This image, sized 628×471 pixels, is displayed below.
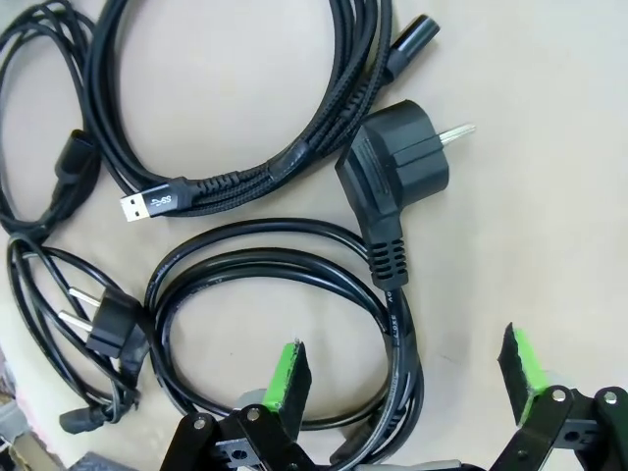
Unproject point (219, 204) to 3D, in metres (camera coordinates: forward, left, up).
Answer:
(0.156, 0.043, 0.016)

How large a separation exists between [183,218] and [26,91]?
184 millimetres

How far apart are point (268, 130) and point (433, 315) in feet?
0.388

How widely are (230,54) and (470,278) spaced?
15.8cm

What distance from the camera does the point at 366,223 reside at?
0.130m

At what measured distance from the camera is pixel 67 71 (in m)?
0.177

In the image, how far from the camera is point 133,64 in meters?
0.166

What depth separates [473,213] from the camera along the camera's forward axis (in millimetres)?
148

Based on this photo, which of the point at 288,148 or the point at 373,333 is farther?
the point at 373,333

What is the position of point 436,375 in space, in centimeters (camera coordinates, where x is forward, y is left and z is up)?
(17.1, -6.4, -7.1)

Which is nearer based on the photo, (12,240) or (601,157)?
(601,157)

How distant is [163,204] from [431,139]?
114 millimetres

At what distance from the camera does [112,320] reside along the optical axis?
174 millimetres

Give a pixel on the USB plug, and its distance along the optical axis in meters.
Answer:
(150,206), 0.148 meters

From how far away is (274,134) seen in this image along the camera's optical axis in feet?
0.522

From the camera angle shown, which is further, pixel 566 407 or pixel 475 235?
pixel 475 235

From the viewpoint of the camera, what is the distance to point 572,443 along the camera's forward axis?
0.071 meters

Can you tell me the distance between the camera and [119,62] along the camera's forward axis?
16.7 centimetres
